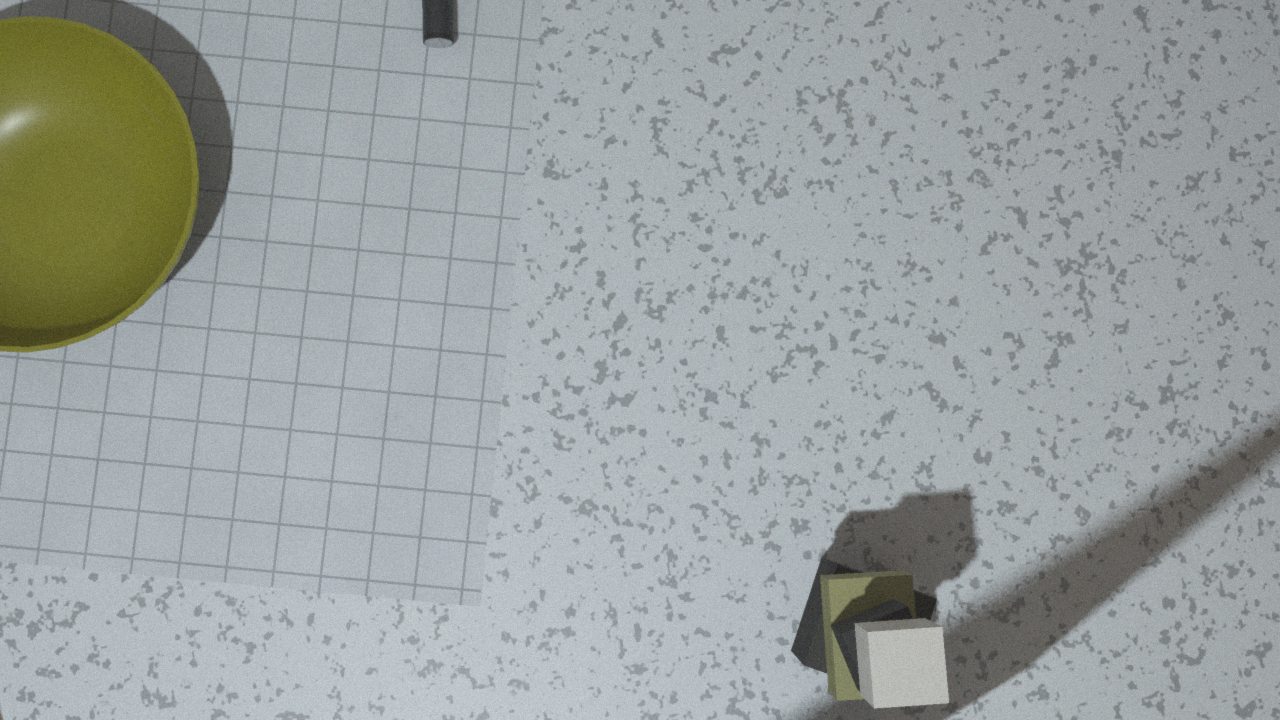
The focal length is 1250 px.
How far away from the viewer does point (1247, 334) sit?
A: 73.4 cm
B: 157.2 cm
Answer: A
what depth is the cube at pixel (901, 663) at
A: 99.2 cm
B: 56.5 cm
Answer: B
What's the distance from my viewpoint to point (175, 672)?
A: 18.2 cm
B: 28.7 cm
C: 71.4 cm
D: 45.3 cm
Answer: C
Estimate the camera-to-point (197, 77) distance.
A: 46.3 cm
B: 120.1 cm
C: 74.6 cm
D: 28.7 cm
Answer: C
